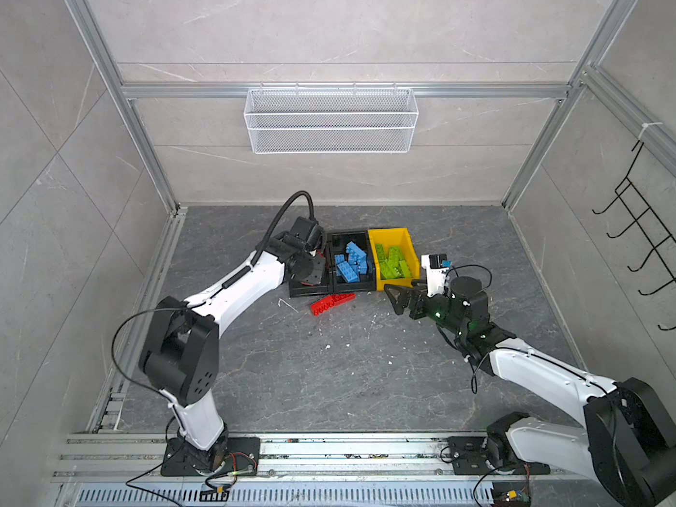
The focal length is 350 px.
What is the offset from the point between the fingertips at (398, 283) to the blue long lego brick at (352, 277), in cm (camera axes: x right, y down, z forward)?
-10.1, 0.3, 14.2
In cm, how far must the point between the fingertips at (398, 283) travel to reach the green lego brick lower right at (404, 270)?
17.3
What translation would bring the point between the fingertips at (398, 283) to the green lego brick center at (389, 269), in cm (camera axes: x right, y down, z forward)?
1.3, -1.5, 17.8
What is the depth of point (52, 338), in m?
0.740
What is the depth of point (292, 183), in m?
1.189
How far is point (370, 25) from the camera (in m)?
0.828
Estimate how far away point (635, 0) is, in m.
0.772
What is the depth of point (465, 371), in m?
0.871
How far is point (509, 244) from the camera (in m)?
1.131
